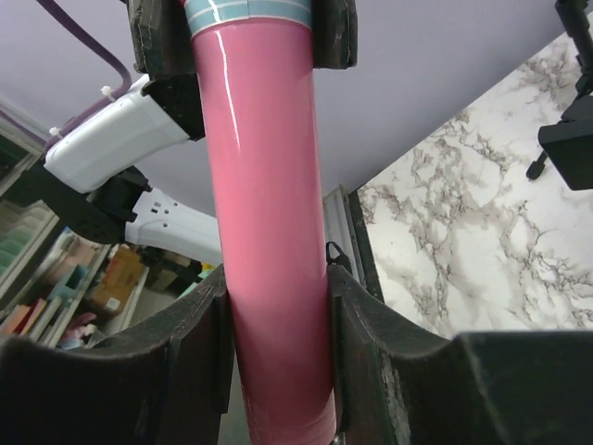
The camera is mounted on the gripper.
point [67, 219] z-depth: 406 mm
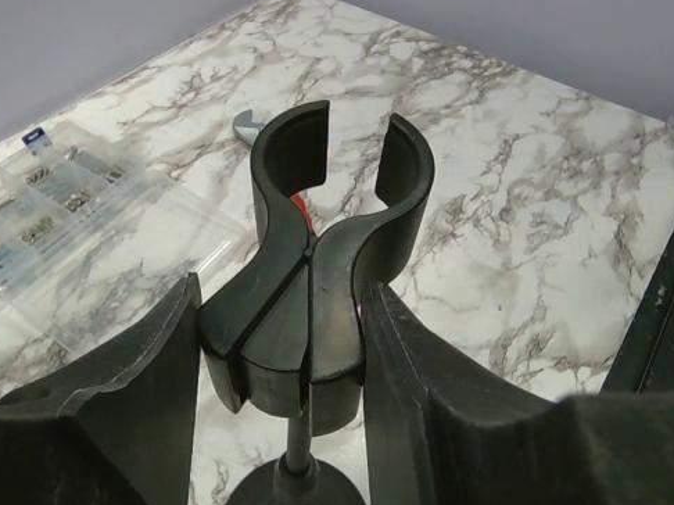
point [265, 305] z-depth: 137 mm
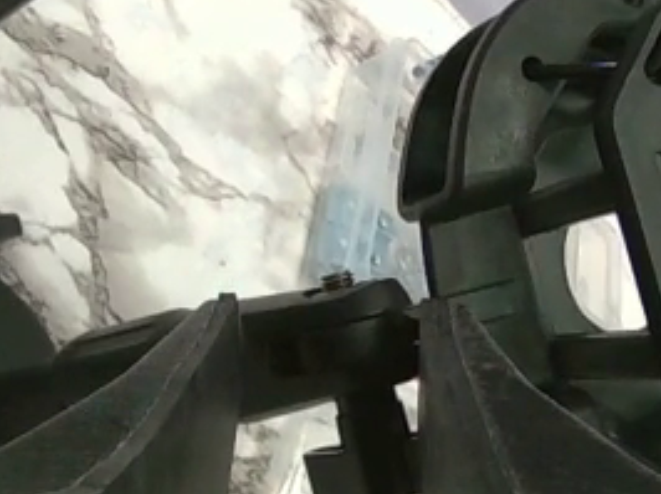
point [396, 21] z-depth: 509 mm
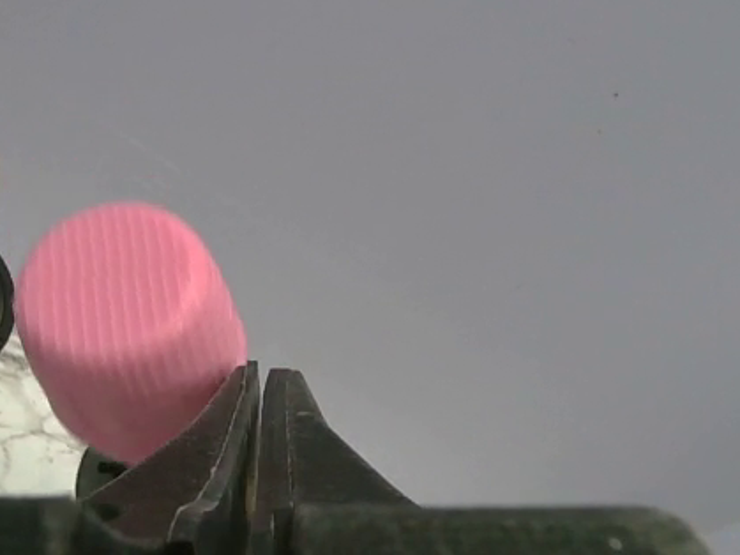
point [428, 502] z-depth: 853 mm
